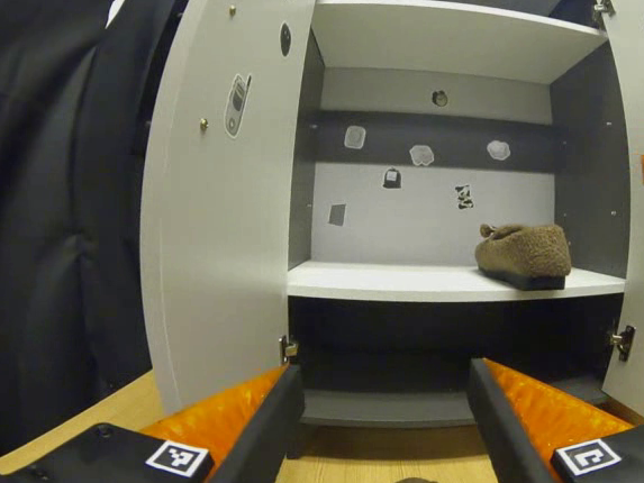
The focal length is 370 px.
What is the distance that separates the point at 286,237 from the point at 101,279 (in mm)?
778

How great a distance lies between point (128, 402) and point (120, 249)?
528 mm

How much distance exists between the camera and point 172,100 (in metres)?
0.18

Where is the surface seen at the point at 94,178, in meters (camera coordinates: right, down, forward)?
(-0.666, -0.180, 0.876)

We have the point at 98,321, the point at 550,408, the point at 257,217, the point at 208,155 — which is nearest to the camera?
the point at 550,408

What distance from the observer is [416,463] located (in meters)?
0.45

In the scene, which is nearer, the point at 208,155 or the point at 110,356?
the point at 208,155

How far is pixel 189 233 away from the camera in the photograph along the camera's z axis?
214 mm

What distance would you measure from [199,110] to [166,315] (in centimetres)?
14.0

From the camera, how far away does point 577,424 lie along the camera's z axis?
0.08 meters

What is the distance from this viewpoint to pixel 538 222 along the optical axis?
27.58 inches

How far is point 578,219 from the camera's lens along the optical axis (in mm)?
542

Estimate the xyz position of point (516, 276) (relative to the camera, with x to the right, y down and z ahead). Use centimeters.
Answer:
(23.4, 5.5, 39.2)

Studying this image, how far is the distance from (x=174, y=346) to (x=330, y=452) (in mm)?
454

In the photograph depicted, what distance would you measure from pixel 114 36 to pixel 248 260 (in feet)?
3.57

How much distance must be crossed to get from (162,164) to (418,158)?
641 mm

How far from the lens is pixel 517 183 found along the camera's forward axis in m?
0.69

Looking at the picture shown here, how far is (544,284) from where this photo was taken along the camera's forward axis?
36.4cm

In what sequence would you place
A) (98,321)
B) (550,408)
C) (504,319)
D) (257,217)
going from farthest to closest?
(98,321), (504,319), (257,217), (550,408)

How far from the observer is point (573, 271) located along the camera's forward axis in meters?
0.52

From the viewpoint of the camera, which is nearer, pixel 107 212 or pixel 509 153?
pixel 509 153

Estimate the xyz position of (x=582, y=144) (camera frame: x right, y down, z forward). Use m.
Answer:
(0.474, -0.195, 0.509)

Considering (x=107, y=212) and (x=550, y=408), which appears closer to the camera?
(x=550, y=408)
